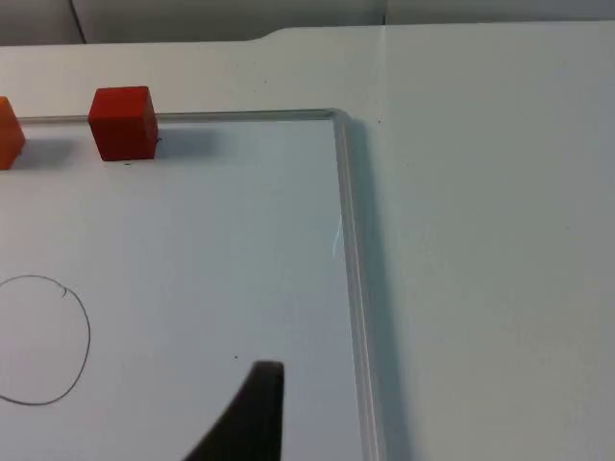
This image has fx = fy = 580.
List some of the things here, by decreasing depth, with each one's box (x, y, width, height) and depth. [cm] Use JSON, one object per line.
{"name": "red cube", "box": [88, 86, 70, 75], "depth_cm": 53.1}
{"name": "whiteboard", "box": [0, 117, 368, 344], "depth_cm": 48.3}

